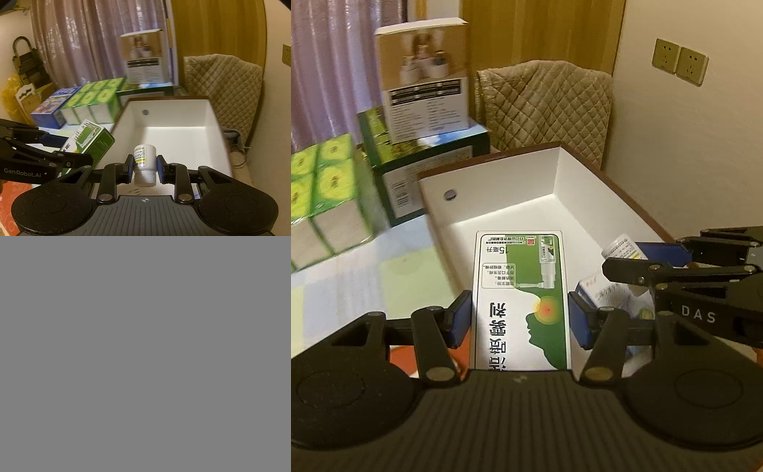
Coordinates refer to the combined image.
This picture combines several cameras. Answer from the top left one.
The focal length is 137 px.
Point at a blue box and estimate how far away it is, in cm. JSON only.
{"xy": [52, 107], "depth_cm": 54.7}
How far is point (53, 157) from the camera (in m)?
0.09
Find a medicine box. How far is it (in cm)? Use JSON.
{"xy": [89, 143], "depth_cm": 15.8}
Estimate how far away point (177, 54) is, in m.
0.55
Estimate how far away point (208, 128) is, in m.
0.38
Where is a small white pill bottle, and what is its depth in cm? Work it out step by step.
Location: (145, 164)
Endpoints: (144, 144), (145, 187)
Size in the image = sqrt((145 - 144)^2 + (187 - 144)^2) = 43 px
Physical size: about 4.0 cm
Distance from the camera = focal length * physical size / size in the image = 137 * 4.0 / 43 = 12.7 cm
